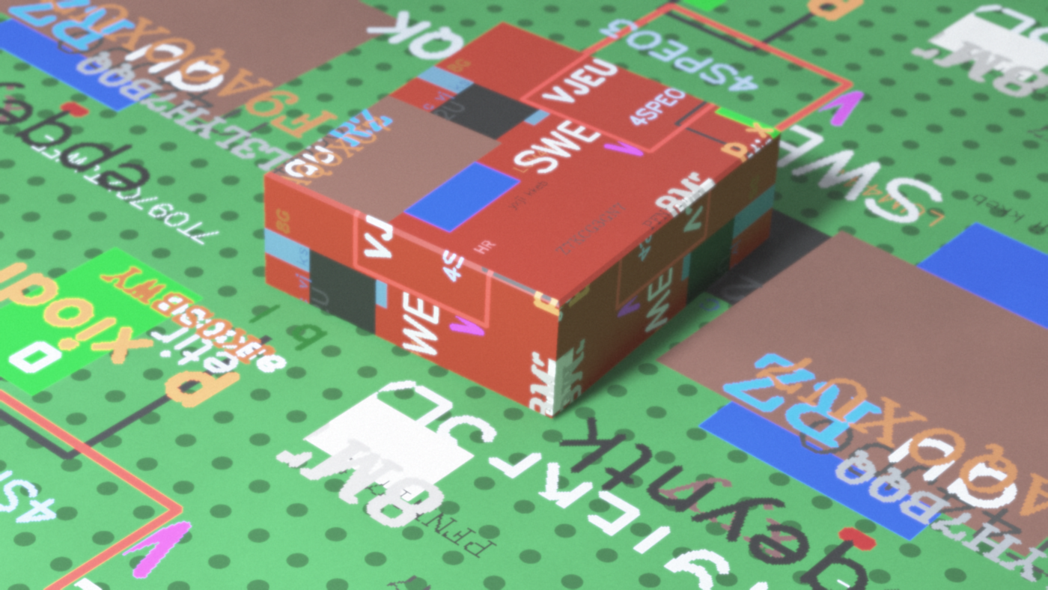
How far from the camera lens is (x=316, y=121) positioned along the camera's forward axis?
59.8 cm

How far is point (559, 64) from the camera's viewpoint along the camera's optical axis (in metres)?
0.57

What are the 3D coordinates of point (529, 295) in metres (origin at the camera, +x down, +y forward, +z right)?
(0.000, 0.498, 0.001)

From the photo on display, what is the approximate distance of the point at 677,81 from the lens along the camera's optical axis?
0.62 metres

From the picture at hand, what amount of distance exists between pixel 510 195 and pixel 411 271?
2.7 centimetres

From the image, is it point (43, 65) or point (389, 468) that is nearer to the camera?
point (389, 468)

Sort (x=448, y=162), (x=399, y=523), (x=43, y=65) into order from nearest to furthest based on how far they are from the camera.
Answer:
(x=399, y=523), (x=448, y=162), (x=43, y=65)

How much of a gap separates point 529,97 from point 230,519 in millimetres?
124

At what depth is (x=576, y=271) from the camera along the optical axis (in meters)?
0.50

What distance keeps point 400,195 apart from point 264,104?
0.09 metres

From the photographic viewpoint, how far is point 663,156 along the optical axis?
0.54 metres

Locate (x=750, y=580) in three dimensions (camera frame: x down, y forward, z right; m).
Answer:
(0.052, 0.475, 0.041)

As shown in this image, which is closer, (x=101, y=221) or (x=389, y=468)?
(x=389, y=468)

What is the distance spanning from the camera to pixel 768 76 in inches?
24.55

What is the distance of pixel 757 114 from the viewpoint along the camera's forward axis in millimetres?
609

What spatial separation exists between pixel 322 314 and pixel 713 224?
0.08m

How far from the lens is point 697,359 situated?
0.53m

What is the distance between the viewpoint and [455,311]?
20.16 inches

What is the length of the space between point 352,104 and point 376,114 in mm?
59

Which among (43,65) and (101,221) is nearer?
(101,221)

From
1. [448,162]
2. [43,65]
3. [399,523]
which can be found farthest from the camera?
[43,65]

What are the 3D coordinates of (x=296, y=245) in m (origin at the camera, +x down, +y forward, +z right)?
(-0.010, 0.532, -0.046)

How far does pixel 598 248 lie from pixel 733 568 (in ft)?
0.23
